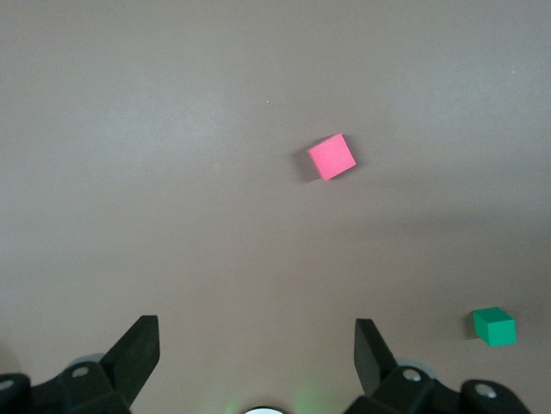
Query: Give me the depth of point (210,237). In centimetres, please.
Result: 65.4 centimetres
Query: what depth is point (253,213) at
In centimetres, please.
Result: 64.2 centimetres
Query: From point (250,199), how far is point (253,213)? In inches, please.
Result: 1.1 inches
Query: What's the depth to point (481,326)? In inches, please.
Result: 25.1 inches
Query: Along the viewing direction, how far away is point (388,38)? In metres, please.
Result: 0.576 metres
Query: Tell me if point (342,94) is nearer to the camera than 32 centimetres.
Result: no
